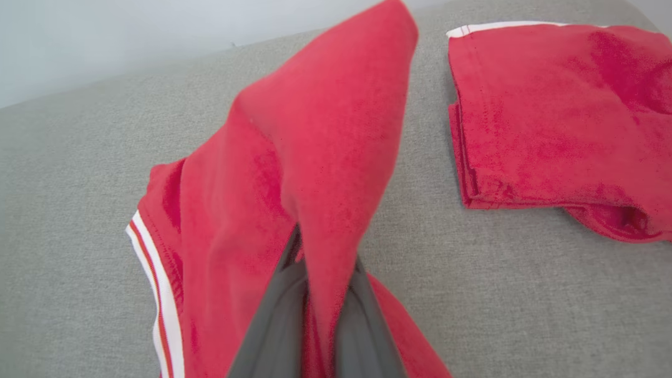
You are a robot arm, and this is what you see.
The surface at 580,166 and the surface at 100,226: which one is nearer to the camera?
the surface at 580,166
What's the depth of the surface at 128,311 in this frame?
21.7 cm
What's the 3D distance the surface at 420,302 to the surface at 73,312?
25.6 cm
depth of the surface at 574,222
19.3 cm
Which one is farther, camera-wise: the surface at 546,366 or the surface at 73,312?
the surface at 73,312
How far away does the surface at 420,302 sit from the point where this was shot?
18.7 cm
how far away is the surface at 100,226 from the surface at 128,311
8.6 cm
